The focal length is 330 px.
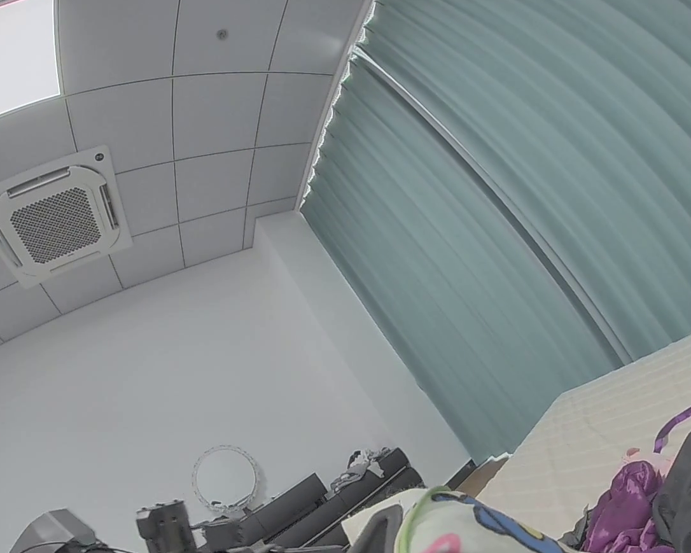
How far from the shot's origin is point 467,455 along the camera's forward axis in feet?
7.428

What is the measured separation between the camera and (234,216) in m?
2.969

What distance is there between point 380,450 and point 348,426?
0.332 m

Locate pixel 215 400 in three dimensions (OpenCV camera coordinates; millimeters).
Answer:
(-1050, 928, 2412)

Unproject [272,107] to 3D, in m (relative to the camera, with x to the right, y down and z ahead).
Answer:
(-0.542, -1.211, 2.302)

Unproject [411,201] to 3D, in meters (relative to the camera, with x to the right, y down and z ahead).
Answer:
(0.418, -0.497, 2.129)

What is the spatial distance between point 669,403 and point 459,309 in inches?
59.41

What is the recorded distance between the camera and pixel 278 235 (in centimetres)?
312.9

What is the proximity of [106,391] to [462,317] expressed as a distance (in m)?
2.729

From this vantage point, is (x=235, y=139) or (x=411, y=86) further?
(x=235, y=139)

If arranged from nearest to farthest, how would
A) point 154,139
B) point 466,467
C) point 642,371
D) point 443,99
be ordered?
1. point 642,371
2. point 443,99
3. point 154,139
4. point 466,467

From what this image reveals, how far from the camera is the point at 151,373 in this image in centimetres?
240.4

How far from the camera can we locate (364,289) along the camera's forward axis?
9.256 feet

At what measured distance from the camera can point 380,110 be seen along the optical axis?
2132 mm

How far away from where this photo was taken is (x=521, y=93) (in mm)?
1349

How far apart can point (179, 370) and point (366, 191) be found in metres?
2.020

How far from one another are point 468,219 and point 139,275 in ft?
8.949

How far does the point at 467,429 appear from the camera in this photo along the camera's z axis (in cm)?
222.0

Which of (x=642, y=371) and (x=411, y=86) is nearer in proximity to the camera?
(x=642, y=371)

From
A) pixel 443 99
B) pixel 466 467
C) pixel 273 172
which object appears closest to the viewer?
pixel 443 99

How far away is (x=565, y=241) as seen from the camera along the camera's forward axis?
4.422 ft

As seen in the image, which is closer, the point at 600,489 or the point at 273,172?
the point at 600,489

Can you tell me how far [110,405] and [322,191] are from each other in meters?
2.456
